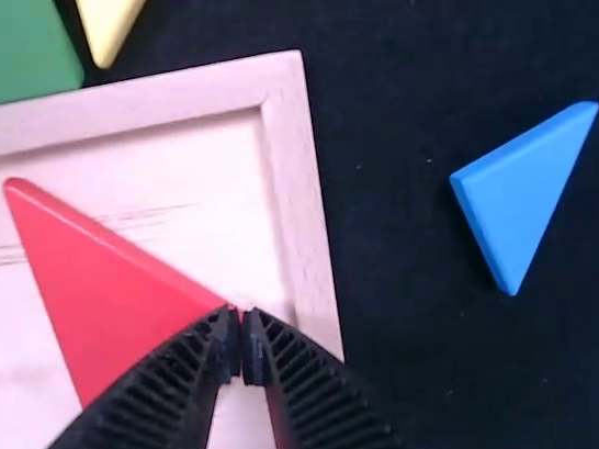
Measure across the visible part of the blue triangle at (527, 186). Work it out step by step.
Actual size ≈ 2.4 cm
Edge pixels: (472, 162), (559, 201)
Size in pixels = √((559 − 472)² + (201 − 162)²) = 95 px
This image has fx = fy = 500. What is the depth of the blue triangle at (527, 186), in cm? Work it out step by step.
Distance = focal length × actual size / size in pixels = 500 × 2.4 / 95 = 12.6 cm
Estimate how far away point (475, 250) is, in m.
0.134
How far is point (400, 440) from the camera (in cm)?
8.8
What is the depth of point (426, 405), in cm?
14.9
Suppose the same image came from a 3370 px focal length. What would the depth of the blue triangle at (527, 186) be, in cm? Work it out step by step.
Distance = focal length × actual size / size in pixels = 3370 × 2.4 / 95 = 85.1 cm
